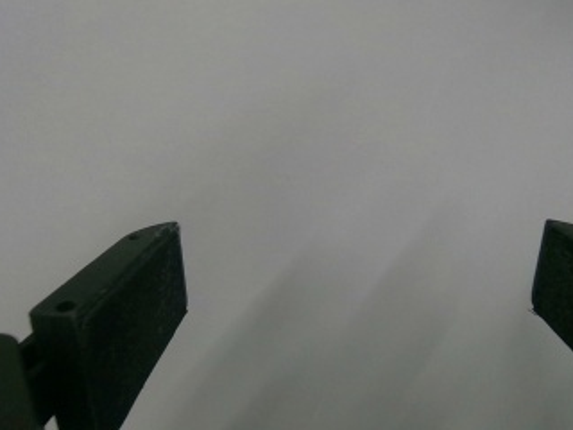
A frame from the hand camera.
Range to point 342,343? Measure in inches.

4.9 in.

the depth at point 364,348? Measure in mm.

122 mm.

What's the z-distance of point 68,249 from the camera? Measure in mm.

155 mm.

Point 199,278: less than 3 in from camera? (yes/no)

No.

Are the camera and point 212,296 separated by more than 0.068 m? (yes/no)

Yes.

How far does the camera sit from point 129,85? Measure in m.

0.192 m.

